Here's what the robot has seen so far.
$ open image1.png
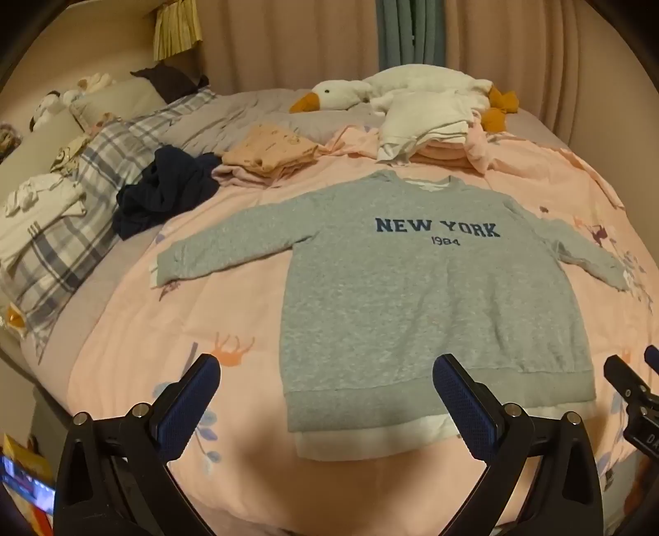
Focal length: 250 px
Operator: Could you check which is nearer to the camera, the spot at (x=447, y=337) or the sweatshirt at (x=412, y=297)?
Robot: spot at (x=447, y=337)
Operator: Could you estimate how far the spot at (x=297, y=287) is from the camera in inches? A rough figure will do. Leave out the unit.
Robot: 13
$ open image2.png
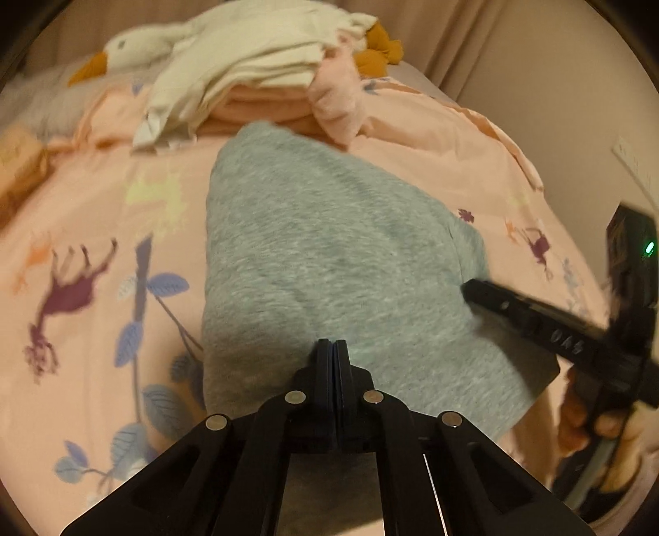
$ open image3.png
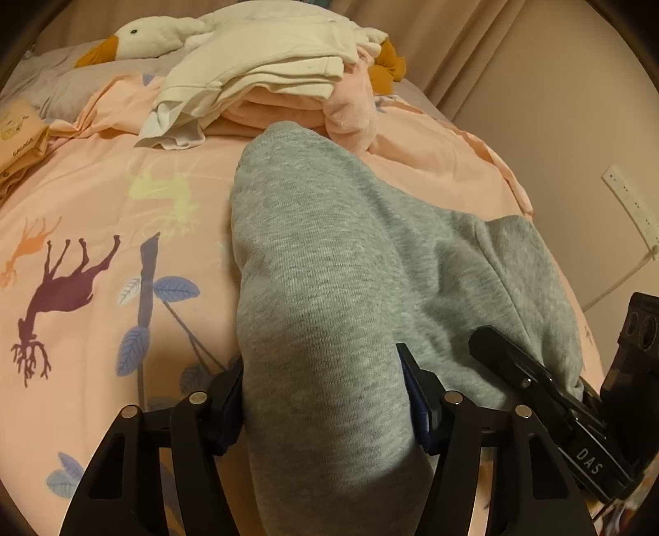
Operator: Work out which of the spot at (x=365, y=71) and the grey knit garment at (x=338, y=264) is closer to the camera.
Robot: grey knit garment at (x=338, y=264)
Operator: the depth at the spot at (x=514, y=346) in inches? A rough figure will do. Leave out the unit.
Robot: 4
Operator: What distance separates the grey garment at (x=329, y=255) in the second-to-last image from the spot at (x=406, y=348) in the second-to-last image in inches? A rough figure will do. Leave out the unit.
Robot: 3
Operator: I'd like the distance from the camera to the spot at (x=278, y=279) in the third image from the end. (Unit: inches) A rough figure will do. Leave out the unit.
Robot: 14
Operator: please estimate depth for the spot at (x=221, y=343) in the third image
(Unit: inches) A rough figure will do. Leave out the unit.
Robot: 5
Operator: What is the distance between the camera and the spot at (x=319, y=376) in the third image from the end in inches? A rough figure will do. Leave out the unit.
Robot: 9
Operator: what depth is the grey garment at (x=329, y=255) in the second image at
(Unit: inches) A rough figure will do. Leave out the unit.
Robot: 5
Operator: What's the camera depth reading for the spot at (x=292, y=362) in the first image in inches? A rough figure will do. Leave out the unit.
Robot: 10
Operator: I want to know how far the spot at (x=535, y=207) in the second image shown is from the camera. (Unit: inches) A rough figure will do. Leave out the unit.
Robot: 17
